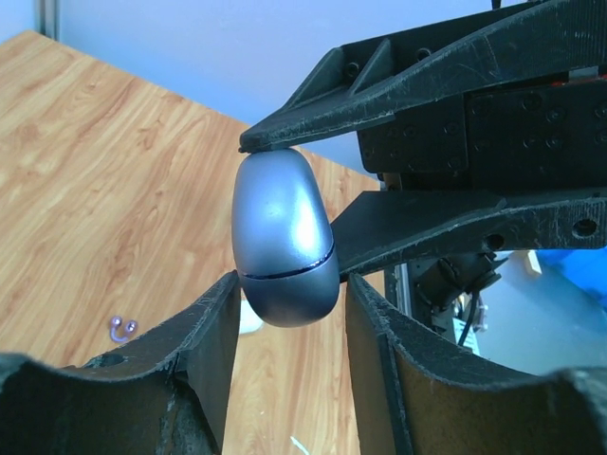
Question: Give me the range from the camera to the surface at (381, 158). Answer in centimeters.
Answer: The surface at (381, 158) is at a depth of 19.7 centimeters.

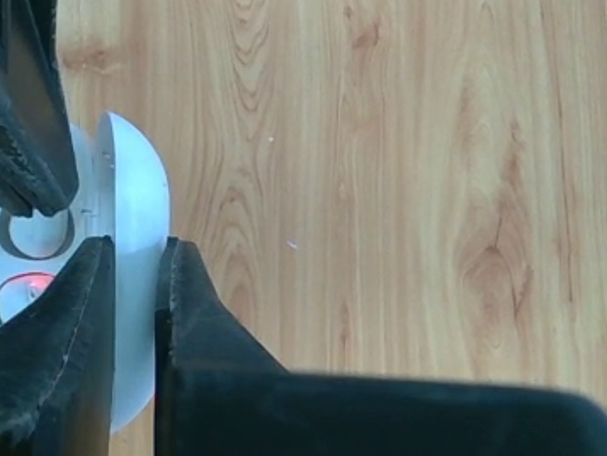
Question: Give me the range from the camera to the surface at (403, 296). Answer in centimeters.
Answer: The surface at (403, 296) is at a depth of 47.3 centimeters.

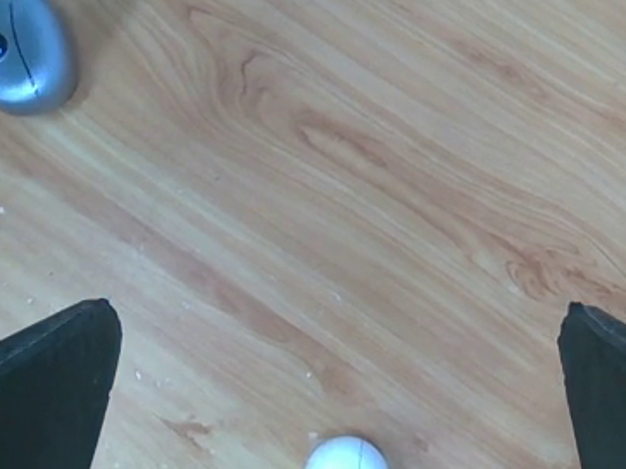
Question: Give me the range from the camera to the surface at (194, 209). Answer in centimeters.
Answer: The surface at (194, 209) is at a depth of 37.6 centimeters.

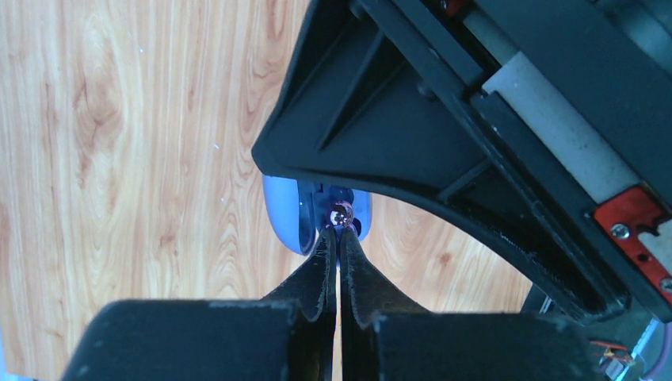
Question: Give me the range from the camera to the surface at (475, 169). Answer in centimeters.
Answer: The surface at (475, 169) is at a depth of 7.9 centimeters.

